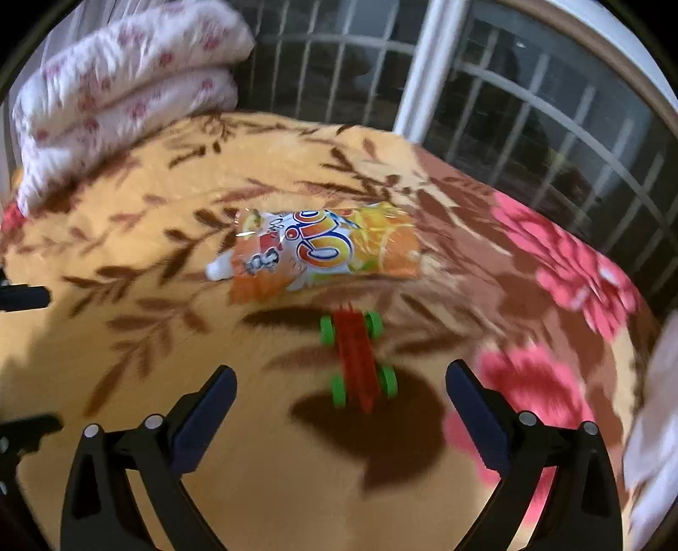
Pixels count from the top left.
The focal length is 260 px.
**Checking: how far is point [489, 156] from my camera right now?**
That's 0.434 m.

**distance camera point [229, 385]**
About 0.098 m from the camera.

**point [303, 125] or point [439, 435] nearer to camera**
Point [439, 435], it seems.

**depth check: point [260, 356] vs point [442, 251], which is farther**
Farther: point [442, 251]

